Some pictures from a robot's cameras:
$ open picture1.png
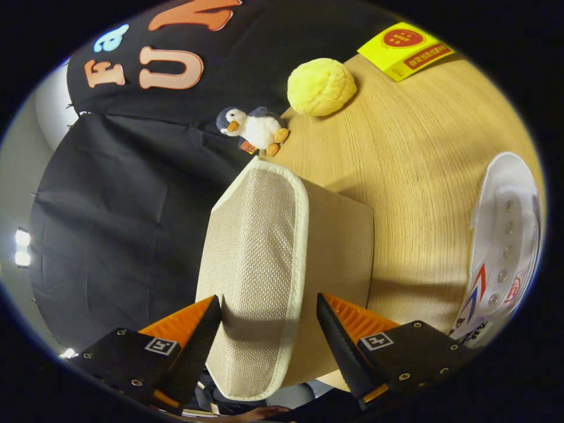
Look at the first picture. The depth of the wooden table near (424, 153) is 8 in.
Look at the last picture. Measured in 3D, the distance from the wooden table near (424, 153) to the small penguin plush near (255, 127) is 18 in.
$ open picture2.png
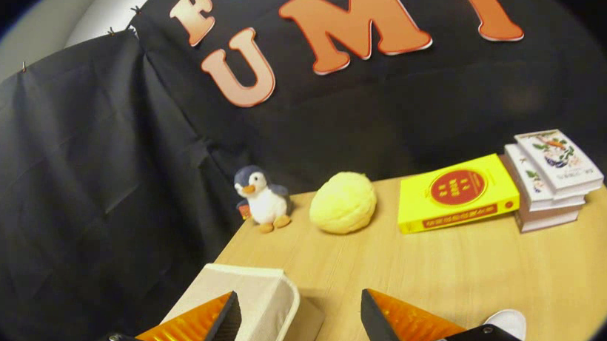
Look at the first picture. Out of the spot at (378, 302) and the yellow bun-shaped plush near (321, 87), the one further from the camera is the yellow bun-shaped plush near (321, 87).
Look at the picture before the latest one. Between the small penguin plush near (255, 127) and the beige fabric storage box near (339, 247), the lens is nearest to the beige fabric storage box.
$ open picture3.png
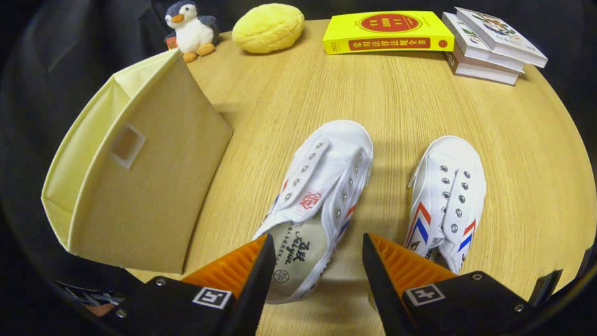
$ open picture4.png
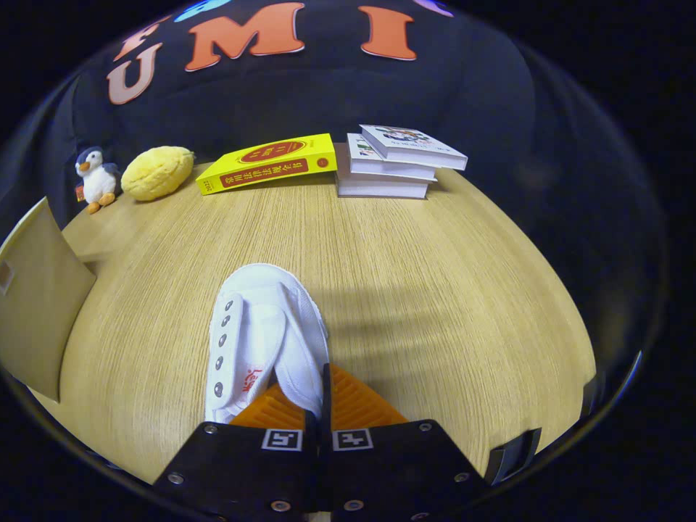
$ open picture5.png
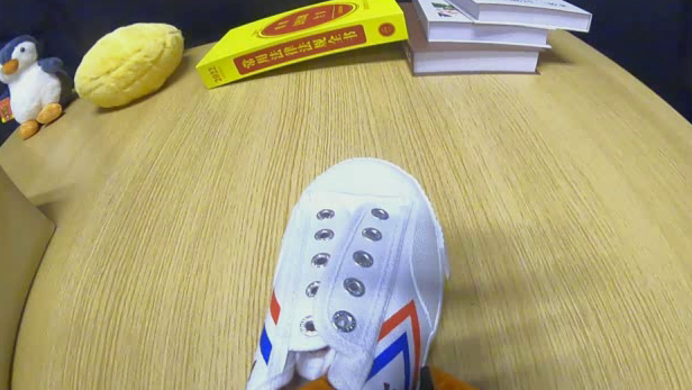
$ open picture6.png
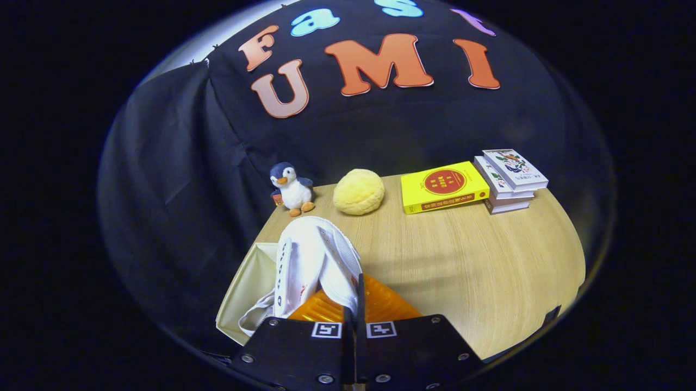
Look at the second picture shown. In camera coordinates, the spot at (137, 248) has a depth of 32 in.
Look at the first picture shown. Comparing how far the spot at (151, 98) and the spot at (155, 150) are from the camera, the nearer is the spot at (151, 98).
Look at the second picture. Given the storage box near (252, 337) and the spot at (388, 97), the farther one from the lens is the spot at (388, 97).
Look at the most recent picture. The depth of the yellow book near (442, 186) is 20 in.
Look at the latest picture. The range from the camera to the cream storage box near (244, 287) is 11 in.
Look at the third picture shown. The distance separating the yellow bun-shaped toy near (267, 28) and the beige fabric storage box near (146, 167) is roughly 16 in.
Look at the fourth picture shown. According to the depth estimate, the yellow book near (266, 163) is 14 in from the camera.
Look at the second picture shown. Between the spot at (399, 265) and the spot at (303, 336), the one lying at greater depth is the spot at (399, 265).
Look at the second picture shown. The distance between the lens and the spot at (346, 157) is 33 in.
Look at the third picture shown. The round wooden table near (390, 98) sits 13 in from the camera.
